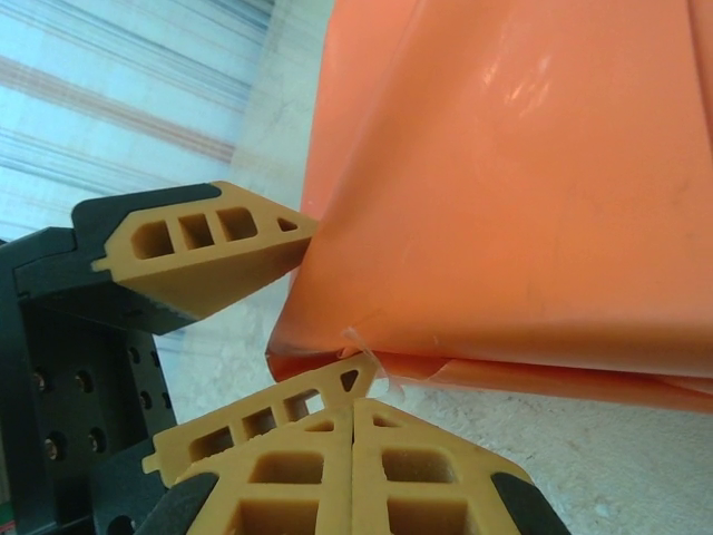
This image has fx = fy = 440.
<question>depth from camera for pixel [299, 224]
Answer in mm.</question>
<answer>around 133 mm</answer>
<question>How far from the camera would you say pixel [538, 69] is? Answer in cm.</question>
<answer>around 7.0 cm</answer>
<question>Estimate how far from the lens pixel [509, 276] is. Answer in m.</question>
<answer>around 0.070 m</answer>
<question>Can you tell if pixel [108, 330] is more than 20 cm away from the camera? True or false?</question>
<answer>false</answer>
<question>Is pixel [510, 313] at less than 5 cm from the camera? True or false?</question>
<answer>false</answer>
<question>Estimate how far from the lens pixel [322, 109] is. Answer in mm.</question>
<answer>around 172 mm</answer>
